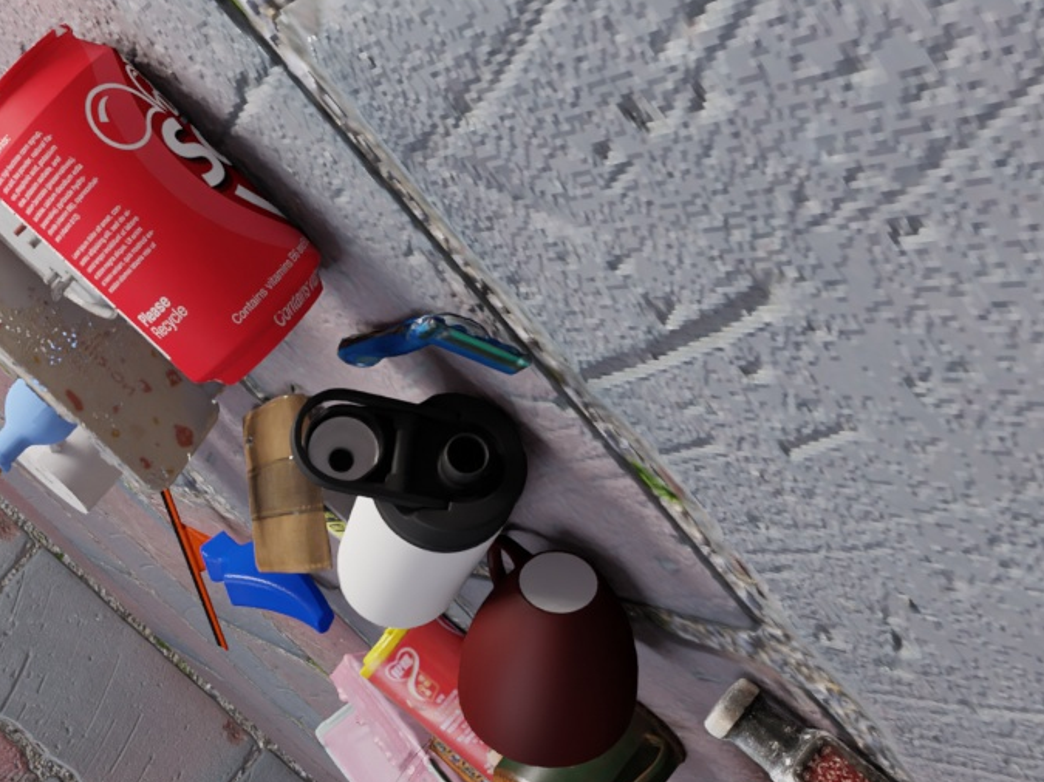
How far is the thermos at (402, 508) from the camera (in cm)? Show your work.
Edges: (405, 401), (405, 628)
True size across the line of sight ≈ 10.8 cm
Size in pixels = 628 - 401 = 227 px
Focal length ≈ 1420 px
Depth = focal length · true size / size in pixels = 1420 · 10.8 / 227 = 67.6 cm
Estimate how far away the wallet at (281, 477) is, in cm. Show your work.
Edges: (274, 396), (294, 574)
True size across the line of sight ≈ 10.2 cm
Size in pixels = √((294 - 274)² + (574 - 396)²) = 179 px
Depth = focal length · true size / size in pixels = 1420 · 10.2 / 179 = 80.9 cm
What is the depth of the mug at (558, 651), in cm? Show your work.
Edges: (547, 550), (547, 767)
True size across the line of sight ≈ 10.4 cm
Size in pixels = 767 - 550 = 217 px
Depth = focal length · true size / size in pixels = 1420 · 10.4 / 217 = 68.1 cm
